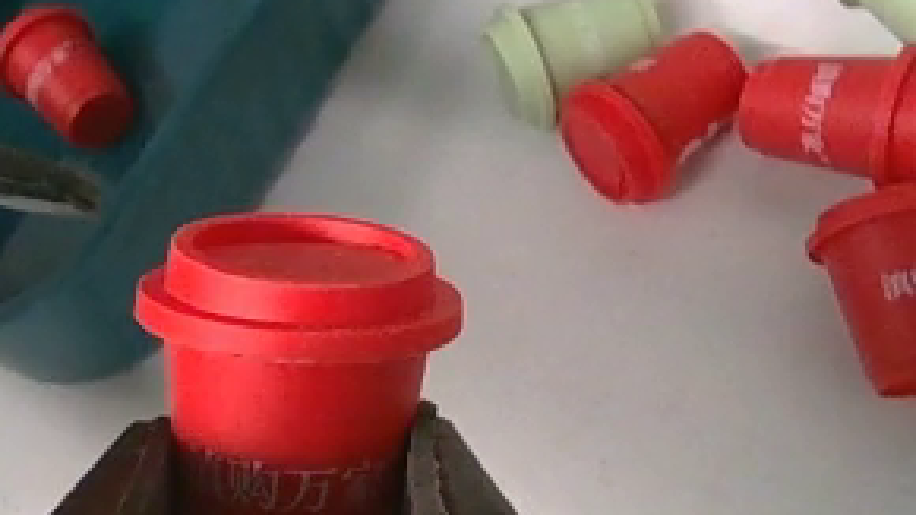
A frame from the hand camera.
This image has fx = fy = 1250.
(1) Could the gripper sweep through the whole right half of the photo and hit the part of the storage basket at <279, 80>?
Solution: No.
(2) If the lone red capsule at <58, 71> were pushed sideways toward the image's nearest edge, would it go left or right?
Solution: Left.
